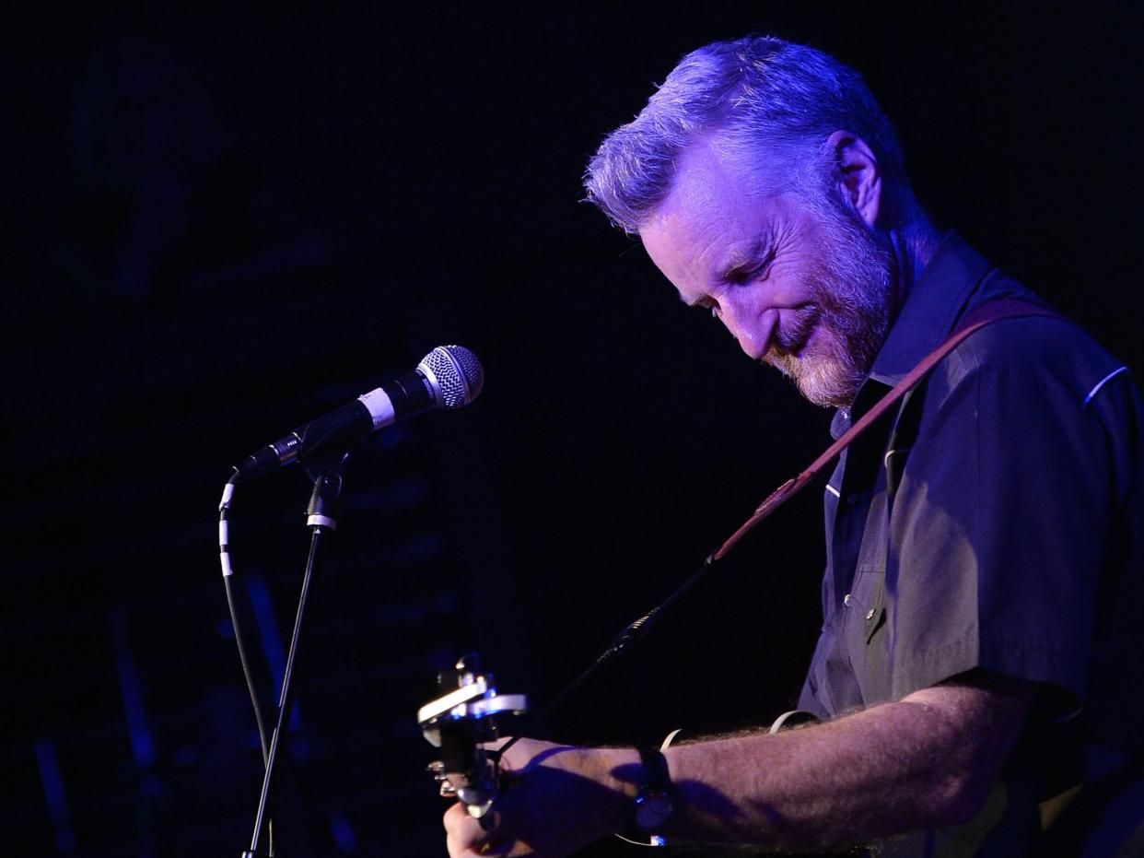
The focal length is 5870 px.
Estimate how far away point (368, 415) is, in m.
4.072
